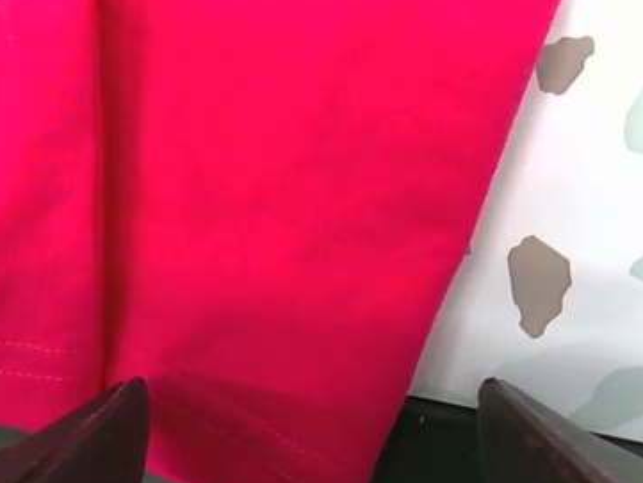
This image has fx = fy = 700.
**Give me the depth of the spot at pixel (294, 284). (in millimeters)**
143

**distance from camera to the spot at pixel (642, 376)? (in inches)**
5.5

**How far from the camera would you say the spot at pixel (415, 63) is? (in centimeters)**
12.9

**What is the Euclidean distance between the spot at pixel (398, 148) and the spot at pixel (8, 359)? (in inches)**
3.8

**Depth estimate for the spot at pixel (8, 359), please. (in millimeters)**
154

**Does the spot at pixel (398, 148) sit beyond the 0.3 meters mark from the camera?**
No

